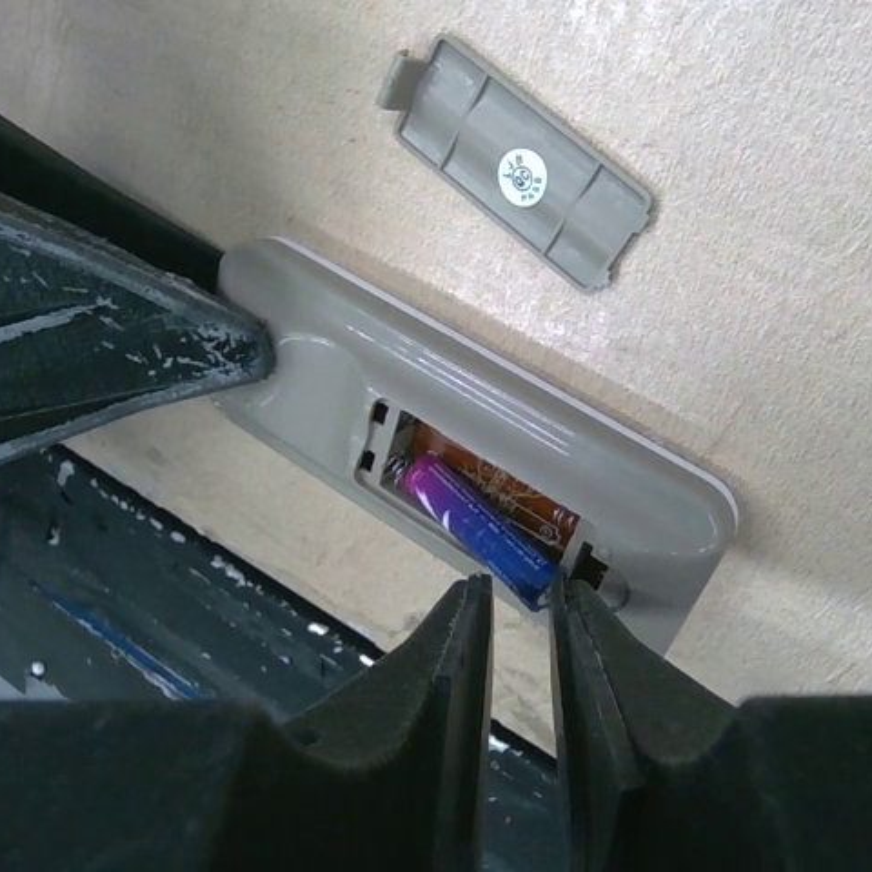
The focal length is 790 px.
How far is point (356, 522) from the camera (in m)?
0.216
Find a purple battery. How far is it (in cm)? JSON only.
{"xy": [435, 485], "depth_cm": 17.2}
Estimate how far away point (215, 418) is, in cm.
22.9
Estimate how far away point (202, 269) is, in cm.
19.1
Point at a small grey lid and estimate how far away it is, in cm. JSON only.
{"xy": [498, 146], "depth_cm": 15.9}
